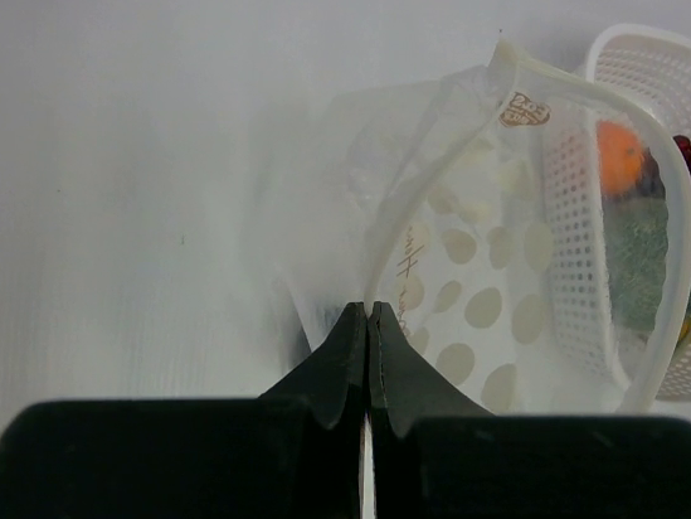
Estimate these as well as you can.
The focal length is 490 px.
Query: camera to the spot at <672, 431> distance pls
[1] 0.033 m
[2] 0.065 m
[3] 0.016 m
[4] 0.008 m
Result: 1
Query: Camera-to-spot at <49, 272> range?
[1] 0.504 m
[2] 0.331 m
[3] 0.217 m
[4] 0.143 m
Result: 2
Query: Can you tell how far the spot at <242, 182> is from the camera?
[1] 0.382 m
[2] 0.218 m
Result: 1
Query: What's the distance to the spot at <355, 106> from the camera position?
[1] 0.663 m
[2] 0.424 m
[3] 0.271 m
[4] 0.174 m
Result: 2
